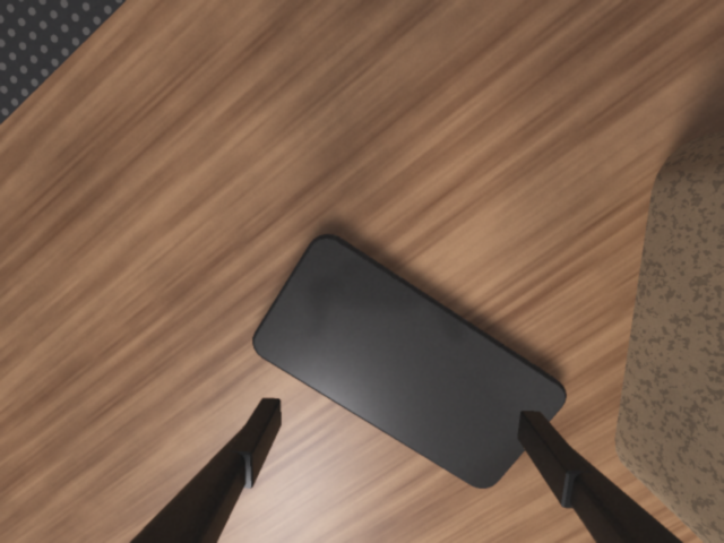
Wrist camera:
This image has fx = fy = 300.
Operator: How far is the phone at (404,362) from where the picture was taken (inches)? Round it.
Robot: About 6 inches
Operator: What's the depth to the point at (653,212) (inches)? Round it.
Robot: About 5 inches
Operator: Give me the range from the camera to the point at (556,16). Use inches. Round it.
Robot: About 5 inches
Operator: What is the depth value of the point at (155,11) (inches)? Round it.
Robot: About 5 inches
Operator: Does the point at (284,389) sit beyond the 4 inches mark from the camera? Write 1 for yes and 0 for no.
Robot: 1
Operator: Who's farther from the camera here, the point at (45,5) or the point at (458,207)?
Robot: The point at (45,5)
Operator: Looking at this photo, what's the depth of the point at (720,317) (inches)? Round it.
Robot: About 4 inches
